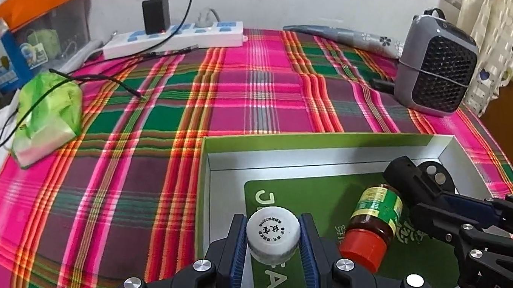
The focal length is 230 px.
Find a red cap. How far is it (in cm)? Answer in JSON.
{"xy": [364, 247], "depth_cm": 11.3}
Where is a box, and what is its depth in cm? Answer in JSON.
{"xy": [316, 174], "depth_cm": 18.0}
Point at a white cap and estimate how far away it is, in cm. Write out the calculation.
Position in the image: (271, 230)
Edges: (273, 206), (273, 265)
Size in pixels = 265 - 206 = 59 px
Physical size ≈ 3.2 cm
Depth = focal length · physical size / size in pixels = 230 · 3.2 / 59 = 12.5 cm
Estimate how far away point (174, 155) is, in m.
0.182
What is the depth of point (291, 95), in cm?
25.6
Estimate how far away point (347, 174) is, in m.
0.183
